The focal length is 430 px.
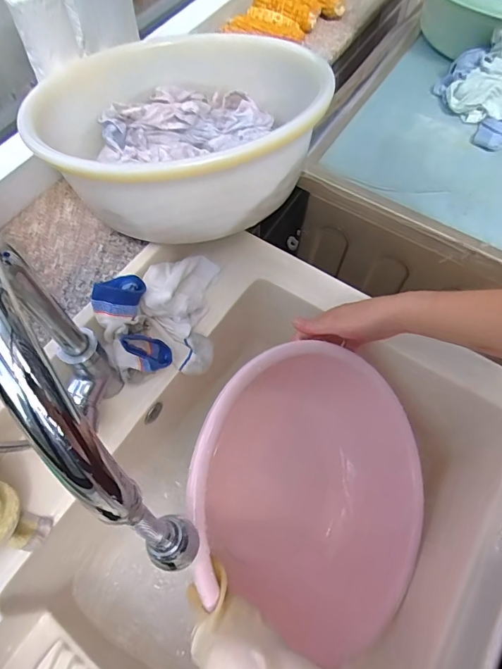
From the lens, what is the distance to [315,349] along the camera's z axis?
19.86 inches

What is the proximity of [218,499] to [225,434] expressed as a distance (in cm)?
8.0

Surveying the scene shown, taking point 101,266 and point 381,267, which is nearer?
point 101,266

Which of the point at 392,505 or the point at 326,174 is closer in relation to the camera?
the point at 392,505

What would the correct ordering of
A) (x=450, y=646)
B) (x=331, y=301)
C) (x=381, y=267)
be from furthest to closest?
(x=381, y=267), (x=331, y=301), (x=450, y=646)

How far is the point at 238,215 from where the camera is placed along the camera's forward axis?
499 mm

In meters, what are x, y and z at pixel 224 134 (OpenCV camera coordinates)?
(-0.037, -0.279, 0.605)

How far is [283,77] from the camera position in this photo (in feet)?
1.992

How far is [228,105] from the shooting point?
2.131 ft

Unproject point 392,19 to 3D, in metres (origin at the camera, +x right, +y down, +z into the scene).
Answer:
(0.379, -0.847, 1.164)

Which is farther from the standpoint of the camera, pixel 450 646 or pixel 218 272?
pixel 218 272

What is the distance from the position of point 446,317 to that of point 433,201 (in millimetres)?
202

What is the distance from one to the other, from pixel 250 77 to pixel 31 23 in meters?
0.286

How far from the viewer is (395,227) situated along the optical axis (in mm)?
587

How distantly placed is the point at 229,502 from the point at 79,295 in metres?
0.318

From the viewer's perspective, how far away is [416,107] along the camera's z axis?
677mm

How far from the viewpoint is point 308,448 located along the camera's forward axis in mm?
561

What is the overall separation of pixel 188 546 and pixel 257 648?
0.098m

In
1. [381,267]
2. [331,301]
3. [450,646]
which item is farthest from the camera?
[381,267]

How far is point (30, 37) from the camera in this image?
21.04 inches

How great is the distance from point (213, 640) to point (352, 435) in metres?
0.288

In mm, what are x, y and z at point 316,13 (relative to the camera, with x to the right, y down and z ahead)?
(125, -611, 824)

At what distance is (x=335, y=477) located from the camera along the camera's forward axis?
55.5 centimetres
